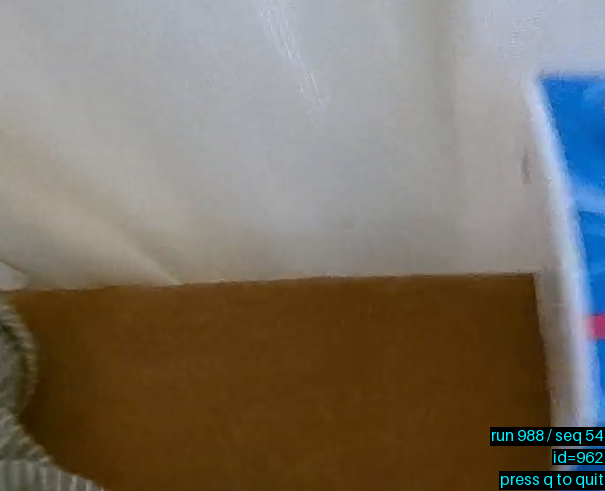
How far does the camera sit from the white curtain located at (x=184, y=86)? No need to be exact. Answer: about 7in
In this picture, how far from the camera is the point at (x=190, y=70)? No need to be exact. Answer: about 7in
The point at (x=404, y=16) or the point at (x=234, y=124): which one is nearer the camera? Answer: the point at (x=404, y=16)
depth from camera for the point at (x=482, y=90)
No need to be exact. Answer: about 7in
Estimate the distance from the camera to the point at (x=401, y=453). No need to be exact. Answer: about 7in
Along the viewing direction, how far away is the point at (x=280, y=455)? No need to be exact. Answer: about 7in
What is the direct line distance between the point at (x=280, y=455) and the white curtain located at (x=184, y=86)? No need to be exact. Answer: about 4in
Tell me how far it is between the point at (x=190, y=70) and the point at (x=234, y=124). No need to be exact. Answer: about 1in
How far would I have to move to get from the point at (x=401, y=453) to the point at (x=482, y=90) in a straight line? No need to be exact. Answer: about 4in
